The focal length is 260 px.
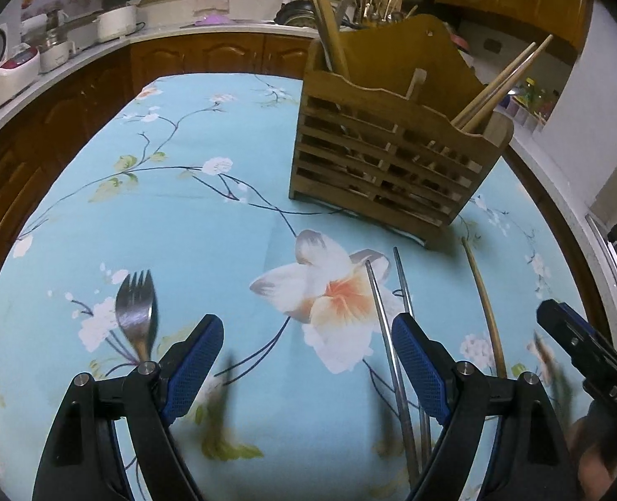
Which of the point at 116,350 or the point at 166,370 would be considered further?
the point at 116,350

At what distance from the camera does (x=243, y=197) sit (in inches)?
8.47

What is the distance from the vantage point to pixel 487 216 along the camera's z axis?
0.911 feet

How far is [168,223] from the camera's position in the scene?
0.18 meters

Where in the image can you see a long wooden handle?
[327,25]

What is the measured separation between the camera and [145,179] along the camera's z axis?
209mm

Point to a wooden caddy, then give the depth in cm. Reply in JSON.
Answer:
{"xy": [396, 158], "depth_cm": 16.8}

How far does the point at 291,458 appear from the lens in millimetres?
109

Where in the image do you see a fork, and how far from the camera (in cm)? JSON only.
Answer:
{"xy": [135, 312], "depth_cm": 13.6}

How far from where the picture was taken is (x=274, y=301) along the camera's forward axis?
166mm

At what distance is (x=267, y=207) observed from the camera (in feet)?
0.69

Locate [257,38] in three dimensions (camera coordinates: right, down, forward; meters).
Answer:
(-0.224, -0.943, 0.833)

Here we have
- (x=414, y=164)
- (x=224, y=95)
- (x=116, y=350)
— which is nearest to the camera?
(x=116, y=350)

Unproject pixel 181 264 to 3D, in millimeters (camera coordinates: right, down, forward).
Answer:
(-91, 10, 167)

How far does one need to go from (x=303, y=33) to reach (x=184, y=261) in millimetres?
1165

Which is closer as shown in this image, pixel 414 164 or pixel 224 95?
pixel 414 164

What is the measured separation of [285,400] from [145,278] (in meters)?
0.12

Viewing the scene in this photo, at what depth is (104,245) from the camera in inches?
6.27

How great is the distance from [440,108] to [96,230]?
0.32 meters

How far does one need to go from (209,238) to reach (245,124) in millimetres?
185

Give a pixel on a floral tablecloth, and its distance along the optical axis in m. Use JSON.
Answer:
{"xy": [201, 224], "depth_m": 0.190}
